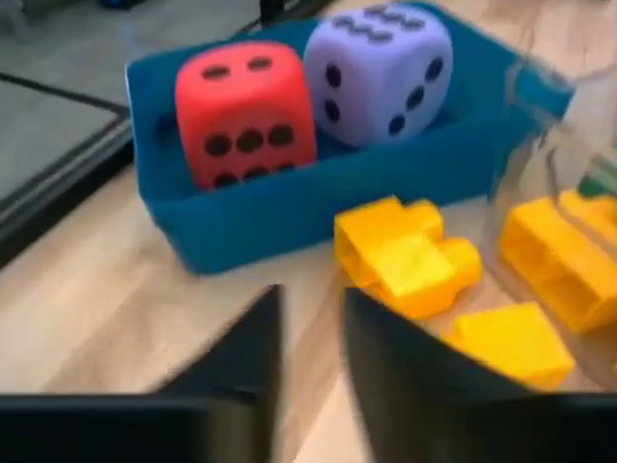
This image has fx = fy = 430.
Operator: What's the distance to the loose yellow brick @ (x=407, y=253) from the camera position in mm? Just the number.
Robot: 227
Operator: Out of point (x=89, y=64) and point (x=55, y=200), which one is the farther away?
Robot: point (x=89, y=64)
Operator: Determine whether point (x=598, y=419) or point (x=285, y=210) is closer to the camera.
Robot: point (x=598, y=419)
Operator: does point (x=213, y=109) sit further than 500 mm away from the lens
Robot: Nope.
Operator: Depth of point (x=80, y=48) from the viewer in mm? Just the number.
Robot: 2741
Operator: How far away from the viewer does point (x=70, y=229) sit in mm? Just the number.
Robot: 296
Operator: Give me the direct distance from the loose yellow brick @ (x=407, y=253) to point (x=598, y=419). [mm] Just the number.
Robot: 192
